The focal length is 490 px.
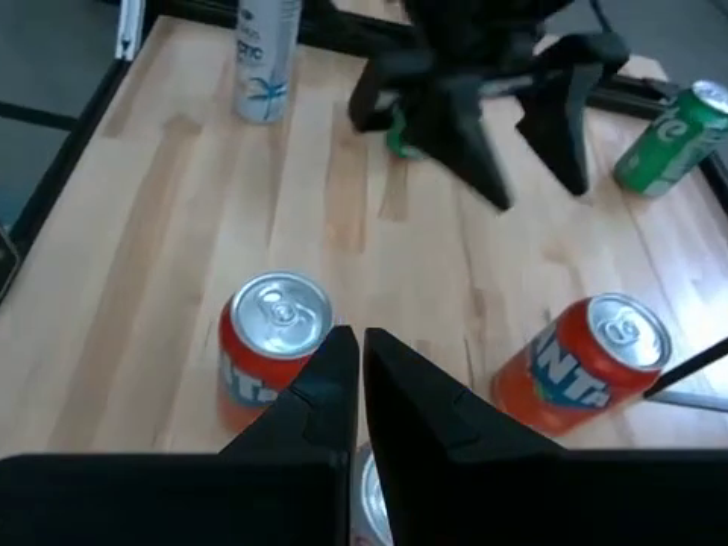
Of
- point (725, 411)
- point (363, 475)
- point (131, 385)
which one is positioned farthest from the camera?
point (725, 411)

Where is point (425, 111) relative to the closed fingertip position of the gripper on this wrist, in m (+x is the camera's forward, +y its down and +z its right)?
(0.176, -0.110, 0.033)

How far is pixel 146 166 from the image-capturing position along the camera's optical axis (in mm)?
449

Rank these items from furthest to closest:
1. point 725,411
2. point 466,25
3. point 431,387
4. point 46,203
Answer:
point 725,411 → point 46,203 → point 466,25 → point 431,387

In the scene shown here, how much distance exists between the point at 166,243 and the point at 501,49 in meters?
0.292

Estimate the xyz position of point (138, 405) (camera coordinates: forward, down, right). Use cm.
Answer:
(32.5, 9.1, -15.4)

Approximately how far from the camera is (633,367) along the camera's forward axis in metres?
0.295

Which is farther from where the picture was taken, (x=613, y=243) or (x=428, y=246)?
(x=613, y=243)

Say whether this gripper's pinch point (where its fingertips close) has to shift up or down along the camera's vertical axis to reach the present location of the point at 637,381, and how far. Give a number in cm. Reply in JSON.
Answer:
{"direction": "down", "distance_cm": 4.6}

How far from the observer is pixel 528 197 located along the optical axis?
0.561 metres

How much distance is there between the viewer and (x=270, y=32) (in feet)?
1.449

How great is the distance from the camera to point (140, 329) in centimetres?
35.5

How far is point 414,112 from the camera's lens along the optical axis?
0.293m

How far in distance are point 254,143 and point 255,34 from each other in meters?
0.106

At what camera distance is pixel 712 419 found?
443 mm

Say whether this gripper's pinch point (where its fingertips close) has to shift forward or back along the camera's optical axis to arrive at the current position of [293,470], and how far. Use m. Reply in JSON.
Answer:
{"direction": "back", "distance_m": 0.075}

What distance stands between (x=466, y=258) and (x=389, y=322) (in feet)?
0.377

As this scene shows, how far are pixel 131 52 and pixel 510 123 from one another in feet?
1.525

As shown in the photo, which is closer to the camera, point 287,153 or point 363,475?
point 363,475

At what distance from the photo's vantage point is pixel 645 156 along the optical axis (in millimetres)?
579

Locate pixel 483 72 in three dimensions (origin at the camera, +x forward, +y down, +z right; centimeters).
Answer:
(29.8, -12.0, 7.0)

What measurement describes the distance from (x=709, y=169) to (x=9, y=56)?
7.209 ft

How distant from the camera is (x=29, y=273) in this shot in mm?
357

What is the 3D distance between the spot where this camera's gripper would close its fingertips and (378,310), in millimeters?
312

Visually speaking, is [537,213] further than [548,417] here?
Yes

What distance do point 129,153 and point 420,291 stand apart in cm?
30.3

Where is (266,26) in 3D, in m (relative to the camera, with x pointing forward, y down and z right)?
(0.436, -0.223, -0.088)
